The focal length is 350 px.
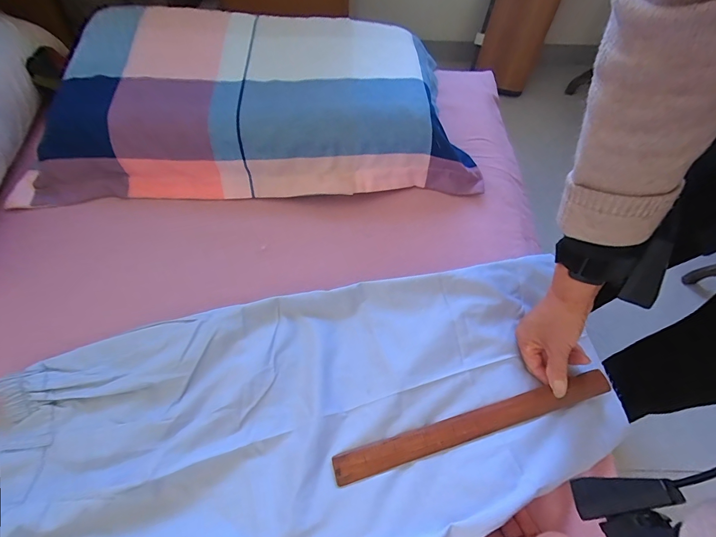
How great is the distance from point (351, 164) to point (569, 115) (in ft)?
4.636

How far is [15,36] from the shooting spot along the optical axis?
60.5cm

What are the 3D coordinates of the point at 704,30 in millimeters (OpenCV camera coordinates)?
(205, -141, 203)

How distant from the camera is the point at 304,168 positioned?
531mm

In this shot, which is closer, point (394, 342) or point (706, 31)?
point (706, 31)

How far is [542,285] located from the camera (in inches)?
18.77

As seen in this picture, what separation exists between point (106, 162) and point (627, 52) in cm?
64.0

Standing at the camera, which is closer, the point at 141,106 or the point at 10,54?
the point at 141,106

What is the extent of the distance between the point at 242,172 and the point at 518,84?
4.523ft

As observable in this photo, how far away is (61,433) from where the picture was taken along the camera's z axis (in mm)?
369

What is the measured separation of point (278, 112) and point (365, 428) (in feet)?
1.479

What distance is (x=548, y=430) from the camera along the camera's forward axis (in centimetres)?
38.8

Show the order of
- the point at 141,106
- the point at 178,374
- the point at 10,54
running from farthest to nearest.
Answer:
the point at 10,54, the point at 141,106, the point at 178,374

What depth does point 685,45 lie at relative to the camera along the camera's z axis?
214 millimetres

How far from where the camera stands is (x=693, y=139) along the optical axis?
10.34 inches

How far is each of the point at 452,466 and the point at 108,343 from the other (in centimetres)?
41.7

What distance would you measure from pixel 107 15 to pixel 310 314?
659 millimetres

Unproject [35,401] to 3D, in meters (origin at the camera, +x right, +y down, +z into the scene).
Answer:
(-0.346, 0.142, 0.378)

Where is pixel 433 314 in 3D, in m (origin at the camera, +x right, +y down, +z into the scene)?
(0.095, 0.057, 0.437)

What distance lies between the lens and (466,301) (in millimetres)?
444

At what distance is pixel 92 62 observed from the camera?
0.557 metres

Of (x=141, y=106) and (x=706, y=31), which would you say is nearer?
(x=706, y=31)

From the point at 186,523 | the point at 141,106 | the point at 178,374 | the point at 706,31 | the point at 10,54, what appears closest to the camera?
the point at 706,31
